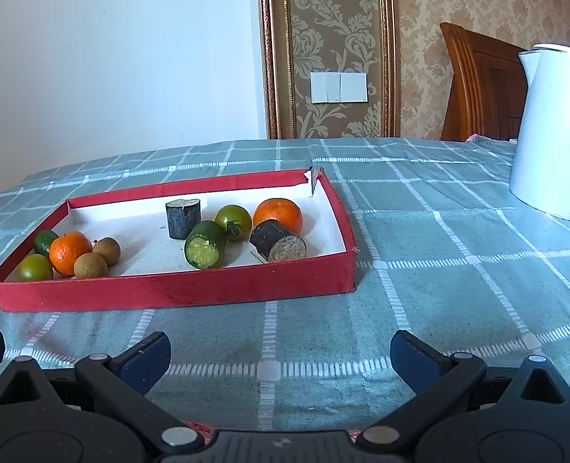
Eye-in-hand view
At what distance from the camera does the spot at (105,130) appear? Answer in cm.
86.2 centimeters

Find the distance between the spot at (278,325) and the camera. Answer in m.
0.220 meters

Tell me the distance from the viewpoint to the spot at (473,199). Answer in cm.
40.1 centimeters

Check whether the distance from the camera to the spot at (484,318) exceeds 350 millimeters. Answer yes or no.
no

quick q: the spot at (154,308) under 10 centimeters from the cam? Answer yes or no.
no

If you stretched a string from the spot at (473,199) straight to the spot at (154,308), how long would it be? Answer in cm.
39.4 centimeters

